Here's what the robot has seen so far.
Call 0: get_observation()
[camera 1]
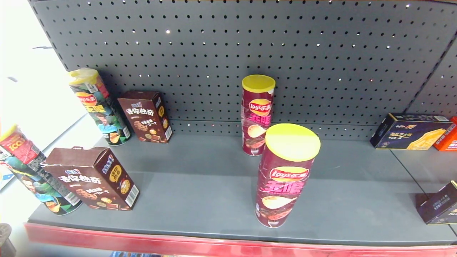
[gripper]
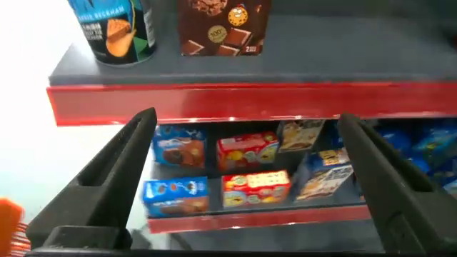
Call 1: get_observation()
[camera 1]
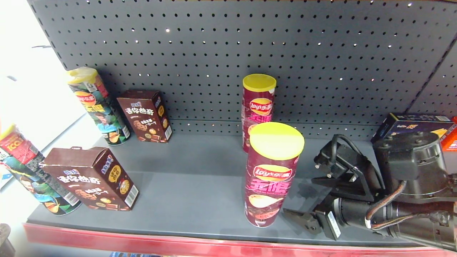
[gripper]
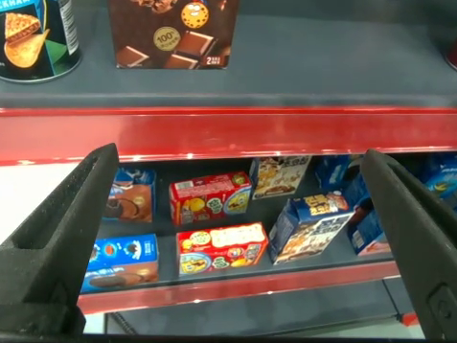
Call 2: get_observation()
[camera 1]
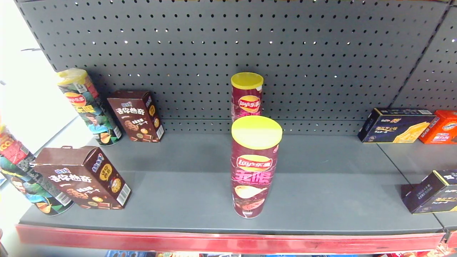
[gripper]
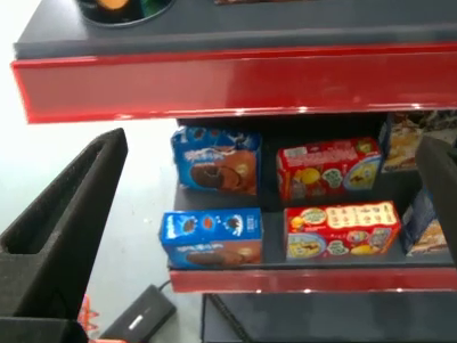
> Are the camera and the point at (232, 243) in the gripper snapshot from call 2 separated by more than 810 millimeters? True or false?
false
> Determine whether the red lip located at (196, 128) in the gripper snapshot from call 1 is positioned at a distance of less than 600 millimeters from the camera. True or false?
true
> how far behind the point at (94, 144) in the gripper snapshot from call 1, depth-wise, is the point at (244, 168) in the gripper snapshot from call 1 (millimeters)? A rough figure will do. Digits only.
437
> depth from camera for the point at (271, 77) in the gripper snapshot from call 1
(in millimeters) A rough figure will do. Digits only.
258
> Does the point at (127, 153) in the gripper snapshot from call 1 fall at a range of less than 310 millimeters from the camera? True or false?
true
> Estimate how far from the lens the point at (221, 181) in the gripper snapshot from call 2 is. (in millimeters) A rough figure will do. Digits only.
609
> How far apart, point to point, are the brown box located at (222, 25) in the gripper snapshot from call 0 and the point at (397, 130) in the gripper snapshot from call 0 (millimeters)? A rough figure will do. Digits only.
558
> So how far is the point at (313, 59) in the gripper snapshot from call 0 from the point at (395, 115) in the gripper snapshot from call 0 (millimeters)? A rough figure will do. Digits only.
118
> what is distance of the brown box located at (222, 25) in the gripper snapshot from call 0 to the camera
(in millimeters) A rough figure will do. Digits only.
229
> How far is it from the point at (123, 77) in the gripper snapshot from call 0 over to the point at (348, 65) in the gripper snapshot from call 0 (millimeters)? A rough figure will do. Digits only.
235
